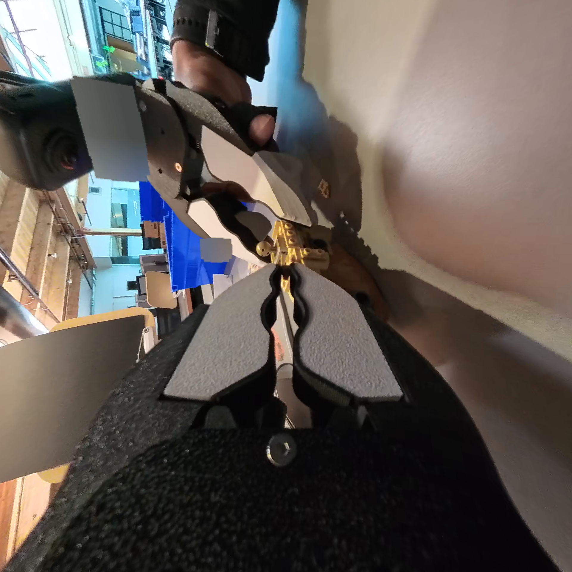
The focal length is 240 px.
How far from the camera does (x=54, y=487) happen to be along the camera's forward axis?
175.19 inches

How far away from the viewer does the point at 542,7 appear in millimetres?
86

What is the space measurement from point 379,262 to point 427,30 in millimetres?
118

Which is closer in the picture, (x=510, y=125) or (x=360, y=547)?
(x=360, y=547)

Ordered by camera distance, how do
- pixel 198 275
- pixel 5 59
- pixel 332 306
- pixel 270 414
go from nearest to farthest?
pixel 332 306 < pixel 270 414 < pixel 198 275 < pixel 5 59

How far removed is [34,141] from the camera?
0.117 metres

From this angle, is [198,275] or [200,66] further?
[198,275]

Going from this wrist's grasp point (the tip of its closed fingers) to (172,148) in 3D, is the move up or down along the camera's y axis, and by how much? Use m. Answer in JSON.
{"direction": "up", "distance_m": 0.087}

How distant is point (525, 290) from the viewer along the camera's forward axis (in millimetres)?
95

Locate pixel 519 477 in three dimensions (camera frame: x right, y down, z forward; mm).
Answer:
(98, 81, 101)

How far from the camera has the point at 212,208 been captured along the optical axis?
0.609ft

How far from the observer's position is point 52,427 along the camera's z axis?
1.673ft

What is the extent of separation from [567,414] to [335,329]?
0.299 ft

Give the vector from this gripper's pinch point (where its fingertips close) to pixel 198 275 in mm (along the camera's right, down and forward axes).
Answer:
(-177, -11, 344)

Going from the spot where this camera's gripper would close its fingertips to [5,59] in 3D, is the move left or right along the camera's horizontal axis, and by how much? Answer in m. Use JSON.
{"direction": "left", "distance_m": 4.449}

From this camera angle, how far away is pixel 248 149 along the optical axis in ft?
0.475

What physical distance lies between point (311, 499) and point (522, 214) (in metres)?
0.122

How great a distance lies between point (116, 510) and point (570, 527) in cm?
15.1

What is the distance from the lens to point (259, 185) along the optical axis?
15.3 cm

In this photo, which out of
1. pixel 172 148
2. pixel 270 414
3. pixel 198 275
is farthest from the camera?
pixel 198 275

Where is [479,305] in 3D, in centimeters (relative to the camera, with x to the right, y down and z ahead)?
(8.8, 0.9, 10.9)

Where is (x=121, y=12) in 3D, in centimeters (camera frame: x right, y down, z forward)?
(-284.2, -474.6, 415.8)

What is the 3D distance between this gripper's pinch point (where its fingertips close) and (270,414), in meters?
0.137

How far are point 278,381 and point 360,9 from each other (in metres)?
0.323

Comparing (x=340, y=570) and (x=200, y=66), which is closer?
(x=340, y=570)

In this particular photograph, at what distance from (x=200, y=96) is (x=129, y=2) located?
628.6cm

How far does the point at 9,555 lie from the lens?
336.2 cm
